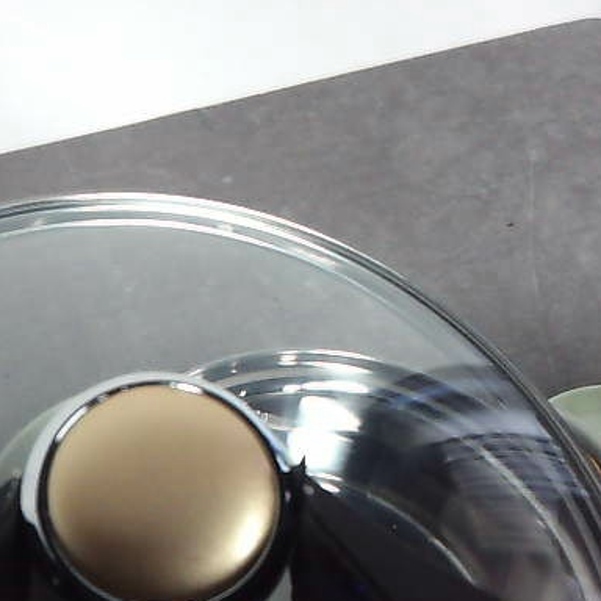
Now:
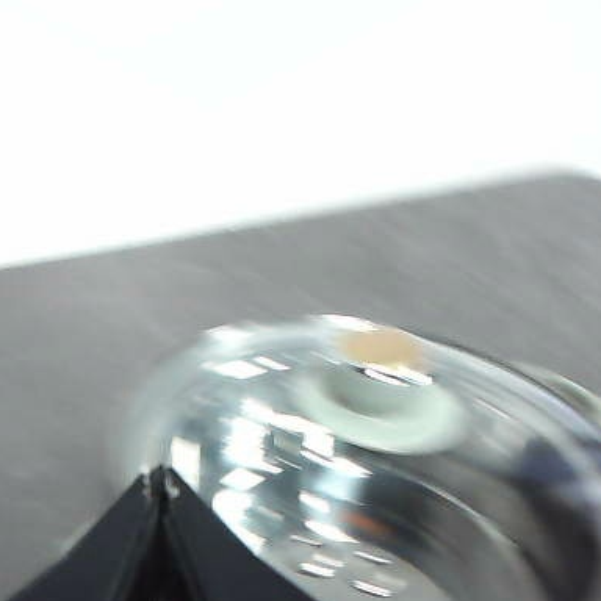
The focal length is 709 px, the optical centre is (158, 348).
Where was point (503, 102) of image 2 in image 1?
out of view
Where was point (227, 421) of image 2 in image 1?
hidden
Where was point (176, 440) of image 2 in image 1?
hidden
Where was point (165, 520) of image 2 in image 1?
on the gripper
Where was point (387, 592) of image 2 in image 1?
out of view
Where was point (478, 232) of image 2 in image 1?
[489, 110]
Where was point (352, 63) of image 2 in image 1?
out of view
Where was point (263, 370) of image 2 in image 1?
hidden
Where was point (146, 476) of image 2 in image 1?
on the gripper
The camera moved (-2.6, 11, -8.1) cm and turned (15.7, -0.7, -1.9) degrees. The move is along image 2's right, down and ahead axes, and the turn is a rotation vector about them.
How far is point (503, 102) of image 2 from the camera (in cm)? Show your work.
Match in image 1: out of view, so can't triangulate
Estimated depth ≈ 94.6 cm
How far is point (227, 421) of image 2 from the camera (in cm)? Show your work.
Match in image 1: hidden, so can't triangulate
Estimated depth ≈ 40.8 cm
